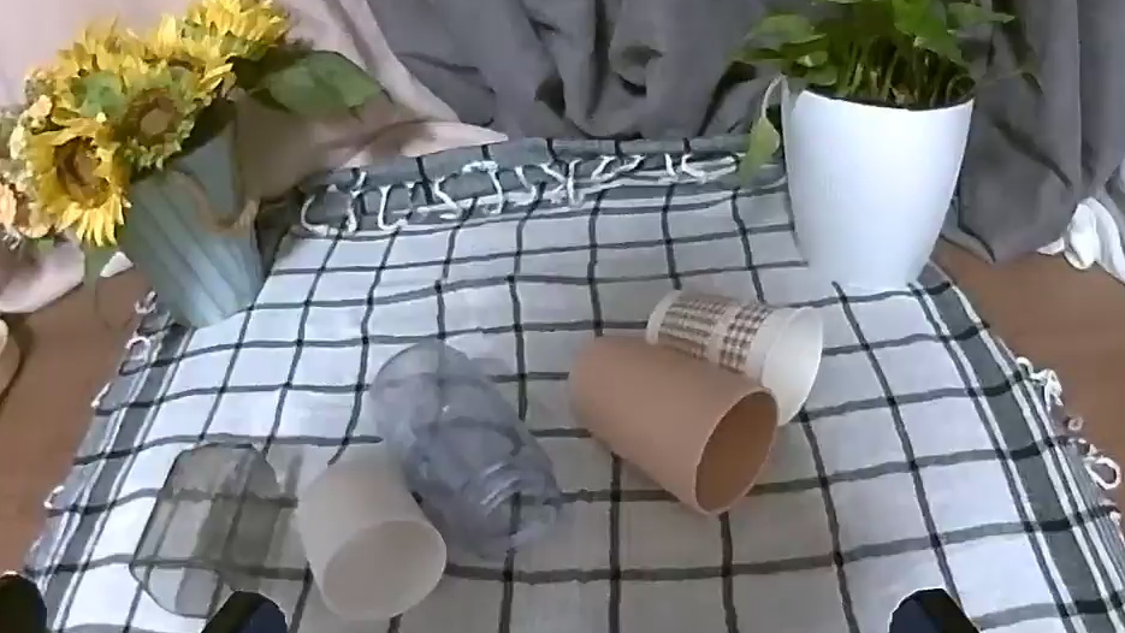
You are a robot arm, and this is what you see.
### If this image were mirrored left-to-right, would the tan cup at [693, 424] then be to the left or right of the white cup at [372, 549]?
Left

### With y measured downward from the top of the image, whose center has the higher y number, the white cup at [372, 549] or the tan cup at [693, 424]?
The white cup

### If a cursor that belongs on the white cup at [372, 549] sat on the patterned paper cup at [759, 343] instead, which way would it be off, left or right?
Right

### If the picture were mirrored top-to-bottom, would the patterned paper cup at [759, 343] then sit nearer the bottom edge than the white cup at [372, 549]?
Yes

